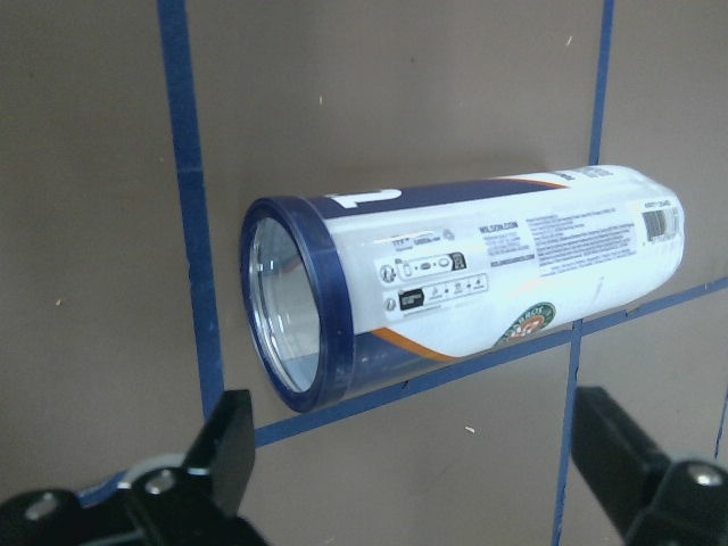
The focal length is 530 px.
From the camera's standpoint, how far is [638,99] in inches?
13.16

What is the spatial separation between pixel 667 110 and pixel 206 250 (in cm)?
31.3

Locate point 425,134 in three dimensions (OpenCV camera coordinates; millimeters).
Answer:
(25, -65, 255)

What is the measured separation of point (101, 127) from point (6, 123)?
0.028 metres

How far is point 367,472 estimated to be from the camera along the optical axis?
0.932 ft

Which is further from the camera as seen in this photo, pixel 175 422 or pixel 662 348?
pixel 662 348

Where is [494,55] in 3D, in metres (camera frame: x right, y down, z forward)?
(0.061, -0.108, 0.266)

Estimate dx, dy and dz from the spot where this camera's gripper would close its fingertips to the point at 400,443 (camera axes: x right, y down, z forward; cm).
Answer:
(0.4, 5.6, 13.3)

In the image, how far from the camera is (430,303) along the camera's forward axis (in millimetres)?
178

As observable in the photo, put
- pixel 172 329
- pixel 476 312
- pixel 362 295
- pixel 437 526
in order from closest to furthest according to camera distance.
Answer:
pixel 362 295 < pixel 476 312 < pixel 172 329 < pixel 437 526

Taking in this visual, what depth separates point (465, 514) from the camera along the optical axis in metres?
0.336

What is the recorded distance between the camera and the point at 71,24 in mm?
172

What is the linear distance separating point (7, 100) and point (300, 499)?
210 mm

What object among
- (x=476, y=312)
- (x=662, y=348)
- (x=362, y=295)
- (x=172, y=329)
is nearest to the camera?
(x=362, y=295)

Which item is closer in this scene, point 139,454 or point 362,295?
point 362,295

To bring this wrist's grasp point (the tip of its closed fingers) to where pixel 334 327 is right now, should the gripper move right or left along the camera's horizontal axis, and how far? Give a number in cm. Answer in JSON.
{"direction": "left", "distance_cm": 2.3}

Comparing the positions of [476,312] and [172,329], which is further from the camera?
[172,329]

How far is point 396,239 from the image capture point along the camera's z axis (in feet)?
0.577

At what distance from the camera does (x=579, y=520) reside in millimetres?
411

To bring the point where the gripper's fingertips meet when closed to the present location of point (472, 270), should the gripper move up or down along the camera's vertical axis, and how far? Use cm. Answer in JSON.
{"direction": "up", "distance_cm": 3.9}

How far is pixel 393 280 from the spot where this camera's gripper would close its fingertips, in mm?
38

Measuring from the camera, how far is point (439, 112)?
0.256 m

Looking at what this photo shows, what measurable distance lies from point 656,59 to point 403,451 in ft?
0.944

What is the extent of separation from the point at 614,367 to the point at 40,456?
357 mm

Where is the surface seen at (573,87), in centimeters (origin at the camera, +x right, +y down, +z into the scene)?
(11.4, -10.4, 30.1)

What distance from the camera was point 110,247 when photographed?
7.62 inches

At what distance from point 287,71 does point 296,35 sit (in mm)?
14
